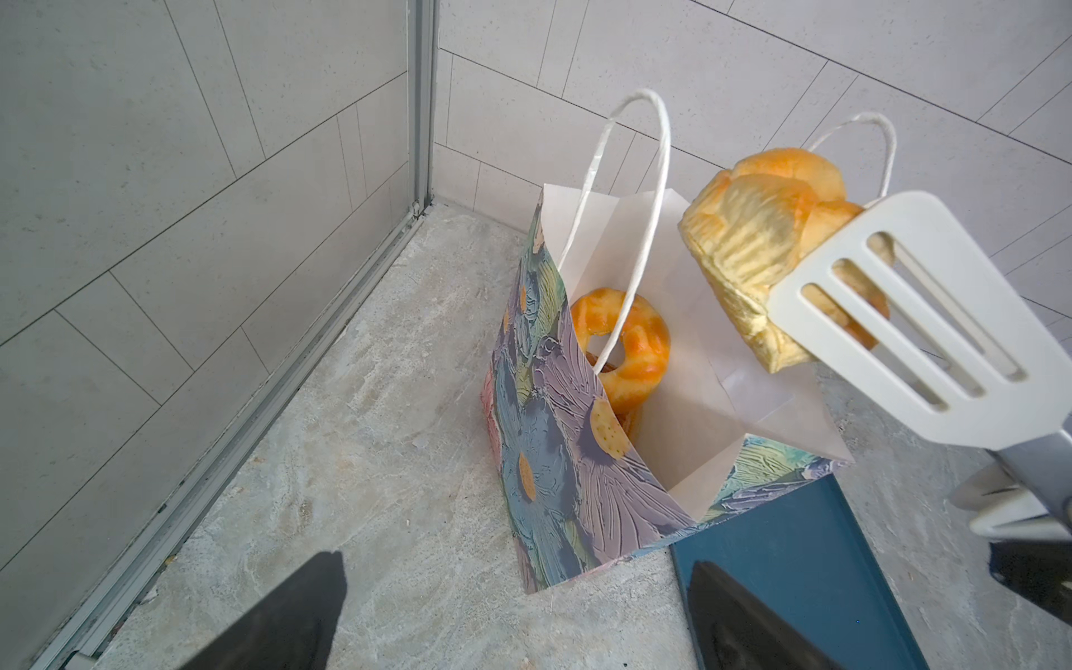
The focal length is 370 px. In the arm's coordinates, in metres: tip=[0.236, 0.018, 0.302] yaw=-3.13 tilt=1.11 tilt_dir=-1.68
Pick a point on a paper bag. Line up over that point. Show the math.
Paper bag: pixel (557, 464)
Spot straight below the gripper: (434, 628)
Offset right in the picture ~ 0.061 m
Offset up in the picture ~ 0.080 m
Picture right, in the arm's axes = (cos(yaw), sin(yaw)) = (cos(-3.13), sin(-3.13)) = (-1.000, -0.012)
Picture up, in the arm's axes = (-sin(yaw), cos(yaw)) = (0.012, -1.000)
Move = offset right * picture right + offset up * picture up = 0.061 * (-1.000, -0.012) + 0.080 * (0.012, -1.000) = (-0.060, -0.081) m
New position = tip + move = (0.236, 0.018) + (-0.060, -0.081) = (0.176, -0.063) m
Distance to move = sqrt((-0.060)**2 + (-0.081)**2) = 0.101 m
Already lined up (within 0.02 m)? 0.101 >= 0.02, so no
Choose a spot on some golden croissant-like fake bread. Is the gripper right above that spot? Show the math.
Golden croissant-like fake bread: pixel (749, 232)
Spot straight below the gripper: (434, 628)
Offset right in the picture ~ 0.093 m
Offset up in the picture ~ 0.116 m
Picture right, in the arm's axes = (cos(yaw), sin(yaw)) = (cos(-3.13), sin(-3.13)) = (-1.000, -0.012)
Picture up, in the arm's axes = (-sin(yaw), cos(yaw)) = (0.012, -1.000)
Move = offset right * picture right + offset up * picture up = 0.093 * (-1.000, -0.012) + 0.116 * (0.012, -1.000) = (-0.092, -0.117) m
New position = tip + move = (0.236, 0.018) + (-0.092, -0.117) = (0.144, -0.099) m
Distance to move = sqrt((-0.092)**2 + (-0.117)**2) = 0.149 m
Lined up (within 0.02 m)? 0.149 >= 0.02, so no
